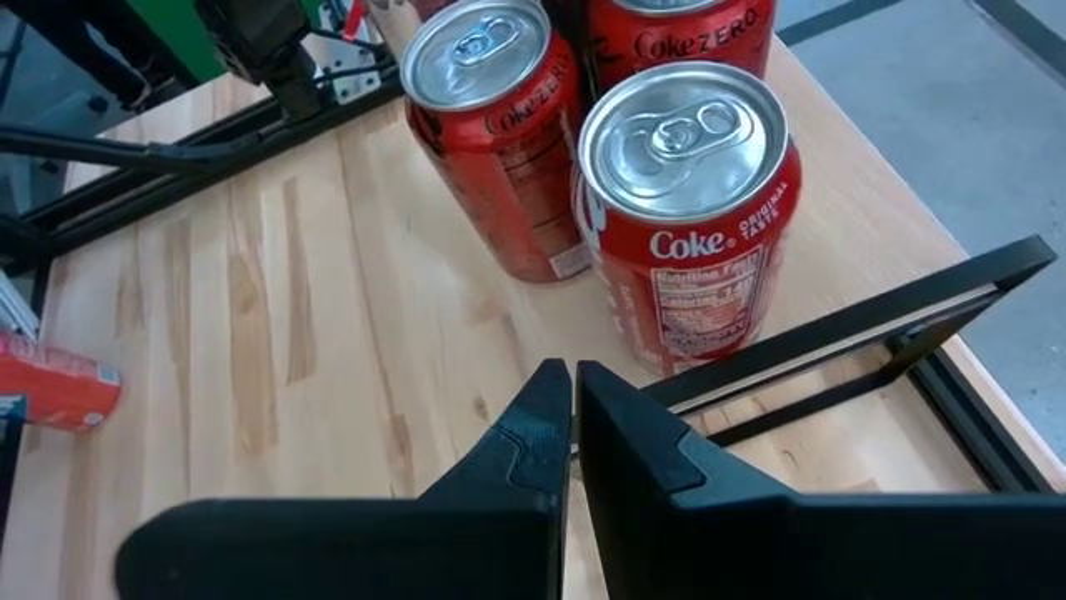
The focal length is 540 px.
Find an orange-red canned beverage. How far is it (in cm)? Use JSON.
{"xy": [60, 389], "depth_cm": 45.5}
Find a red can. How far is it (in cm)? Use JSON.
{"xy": [490, 67], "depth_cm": 17.8}
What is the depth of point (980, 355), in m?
1.049
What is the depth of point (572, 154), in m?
0.203
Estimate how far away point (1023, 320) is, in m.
1.057
